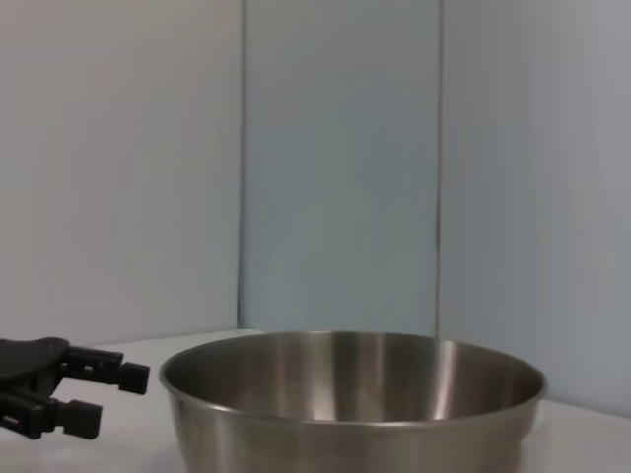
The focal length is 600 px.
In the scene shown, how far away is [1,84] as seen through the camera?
0.76m

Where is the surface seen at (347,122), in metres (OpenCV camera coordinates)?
(0.036, -0.162, 0.837)

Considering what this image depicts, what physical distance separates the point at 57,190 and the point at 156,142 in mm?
157

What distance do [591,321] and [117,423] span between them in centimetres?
46.7

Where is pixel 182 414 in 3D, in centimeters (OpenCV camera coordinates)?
(-7.4, 9.4, 32.0)

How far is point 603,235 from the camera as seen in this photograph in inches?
23.27

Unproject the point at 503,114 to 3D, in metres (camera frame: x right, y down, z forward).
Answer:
(0.202, -0.138, 0.671)

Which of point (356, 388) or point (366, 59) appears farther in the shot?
point (366, 59)

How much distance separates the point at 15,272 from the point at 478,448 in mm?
689

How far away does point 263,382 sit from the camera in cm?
45.6

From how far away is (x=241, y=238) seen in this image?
1014 millimetres

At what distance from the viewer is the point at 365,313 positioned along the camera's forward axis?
0.82 meters

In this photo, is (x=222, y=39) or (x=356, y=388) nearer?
(x=356, y=388)

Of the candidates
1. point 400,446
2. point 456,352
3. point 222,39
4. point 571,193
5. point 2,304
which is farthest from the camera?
point 222,39

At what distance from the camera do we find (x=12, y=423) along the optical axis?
1.221ft

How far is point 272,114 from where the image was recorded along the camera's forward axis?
3.120 feet

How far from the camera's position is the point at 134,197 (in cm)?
87.6

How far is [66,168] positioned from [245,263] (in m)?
0.32

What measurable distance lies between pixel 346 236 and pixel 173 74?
0.36 meters

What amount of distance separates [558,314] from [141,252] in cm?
58.1

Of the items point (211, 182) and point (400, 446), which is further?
point (211, 182)

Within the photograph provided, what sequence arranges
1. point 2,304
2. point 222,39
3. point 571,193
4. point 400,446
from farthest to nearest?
point 222,39, point 2,304, point 571,193, point 400,446

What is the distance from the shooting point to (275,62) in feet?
3.09
